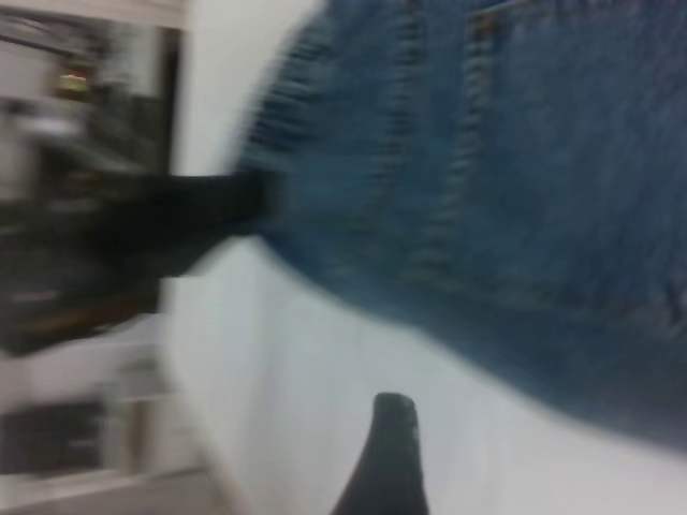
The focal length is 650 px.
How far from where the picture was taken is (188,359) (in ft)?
2.642

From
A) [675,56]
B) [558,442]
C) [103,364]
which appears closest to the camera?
[675,56]

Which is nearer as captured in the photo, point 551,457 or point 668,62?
point 668,62

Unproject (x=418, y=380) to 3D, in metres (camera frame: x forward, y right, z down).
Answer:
(0.378, 0.047, 0.068)

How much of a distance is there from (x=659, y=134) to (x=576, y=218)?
4.3cm

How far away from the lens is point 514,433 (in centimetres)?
31.4

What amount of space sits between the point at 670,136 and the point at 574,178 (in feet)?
0.128

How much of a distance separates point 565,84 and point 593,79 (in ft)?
0.042

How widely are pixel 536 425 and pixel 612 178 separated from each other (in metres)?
0.127

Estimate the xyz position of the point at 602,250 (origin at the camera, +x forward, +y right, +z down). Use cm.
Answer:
(23.5, 9.5, -0.5)

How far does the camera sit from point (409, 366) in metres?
0.384

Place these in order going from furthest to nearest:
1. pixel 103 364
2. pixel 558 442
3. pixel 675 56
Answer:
pixel 103 364 > pixel 558 442 > pixel 675 56

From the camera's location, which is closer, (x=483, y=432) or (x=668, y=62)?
(x=668, y=62)

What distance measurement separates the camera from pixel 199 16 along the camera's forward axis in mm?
725

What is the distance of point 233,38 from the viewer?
63.6cm

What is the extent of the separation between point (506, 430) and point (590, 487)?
51 millimetres

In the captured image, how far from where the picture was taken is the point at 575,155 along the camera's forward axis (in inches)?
9.45

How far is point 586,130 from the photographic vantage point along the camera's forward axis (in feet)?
0.768

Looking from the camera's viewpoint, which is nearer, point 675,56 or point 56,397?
point 675,56

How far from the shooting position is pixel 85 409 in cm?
184.5

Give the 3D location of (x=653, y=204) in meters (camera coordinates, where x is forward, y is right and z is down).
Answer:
(0.216, 0.104, -0.019)

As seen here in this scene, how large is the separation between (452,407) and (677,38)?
0.214 metres

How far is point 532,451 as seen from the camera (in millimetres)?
304
